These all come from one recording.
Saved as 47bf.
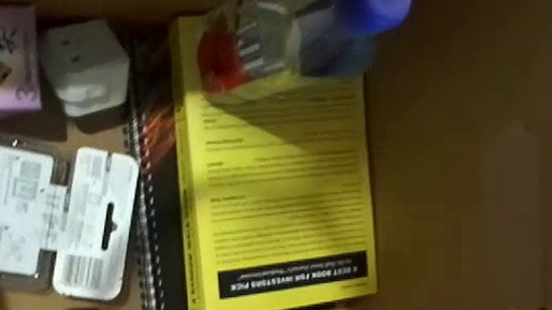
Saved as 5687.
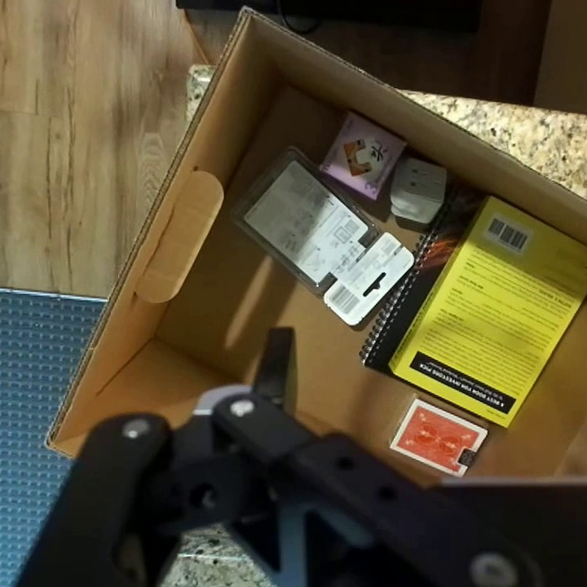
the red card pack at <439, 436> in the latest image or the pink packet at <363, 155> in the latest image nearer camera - The pink packet
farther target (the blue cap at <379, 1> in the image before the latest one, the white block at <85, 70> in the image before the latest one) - The white block
